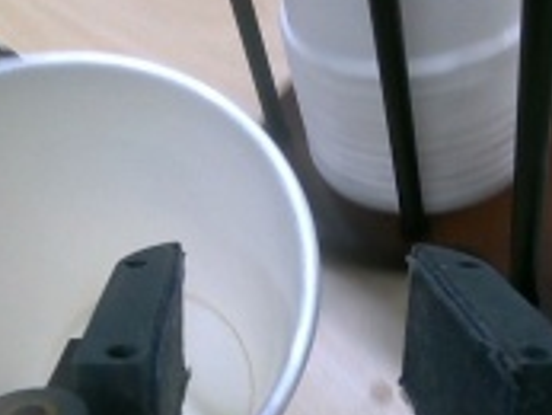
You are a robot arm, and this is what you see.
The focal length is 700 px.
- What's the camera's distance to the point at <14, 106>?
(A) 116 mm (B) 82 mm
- (A) 116 mm
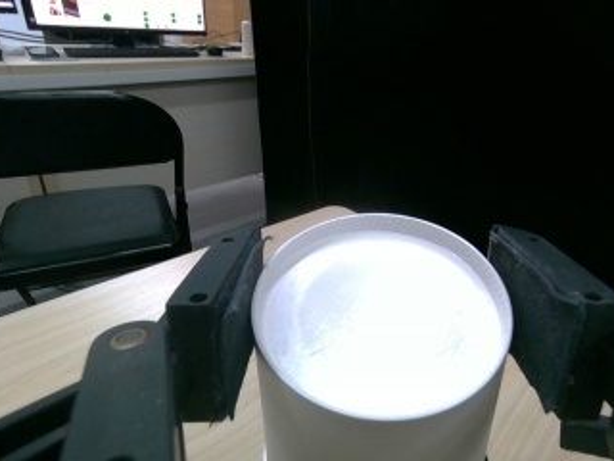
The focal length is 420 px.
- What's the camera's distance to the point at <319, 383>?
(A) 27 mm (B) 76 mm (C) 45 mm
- (B) 76 mm
